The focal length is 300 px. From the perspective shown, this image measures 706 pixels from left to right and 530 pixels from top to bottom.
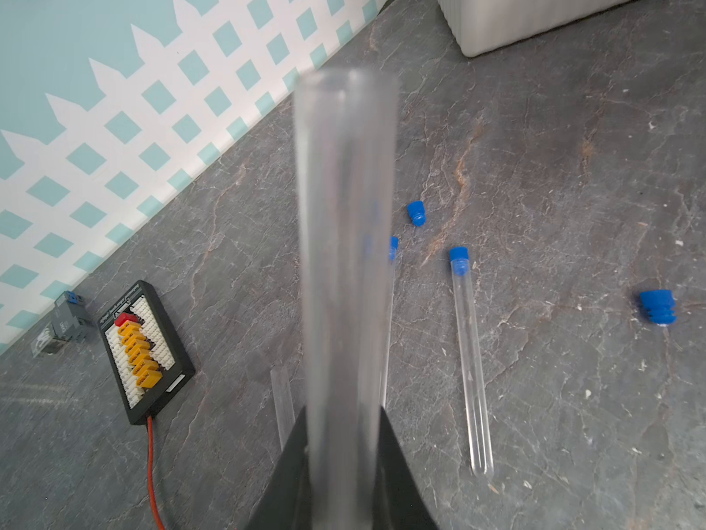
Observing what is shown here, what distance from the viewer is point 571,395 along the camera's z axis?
214 millimetres

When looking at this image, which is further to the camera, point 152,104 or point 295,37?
point 295,37

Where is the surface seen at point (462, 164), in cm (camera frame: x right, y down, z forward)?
(11.5, -9.9, 31.5)

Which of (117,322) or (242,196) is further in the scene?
(242,196)

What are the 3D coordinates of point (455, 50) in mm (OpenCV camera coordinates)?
(134, -266, 390)

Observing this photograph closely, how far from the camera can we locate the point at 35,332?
38.9 centimetres

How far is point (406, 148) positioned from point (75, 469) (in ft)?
1.55

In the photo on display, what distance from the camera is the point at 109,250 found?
0.45 metres

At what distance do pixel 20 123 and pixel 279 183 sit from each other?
292 millimetres

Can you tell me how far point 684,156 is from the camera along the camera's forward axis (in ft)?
0.85

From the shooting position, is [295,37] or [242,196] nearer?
[242,196]

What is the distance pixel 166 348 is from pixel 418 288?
262 mm

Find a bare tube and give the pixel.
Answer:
[346,239]

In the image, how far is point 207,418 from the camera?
0.912ft

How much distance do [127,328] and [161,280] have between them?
0.228 ft

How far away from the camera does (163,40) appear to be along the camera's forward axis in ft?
1.16

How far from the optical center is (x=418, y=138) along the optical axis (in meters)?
0.35

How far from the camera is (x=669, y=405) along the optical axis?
0.20 metres
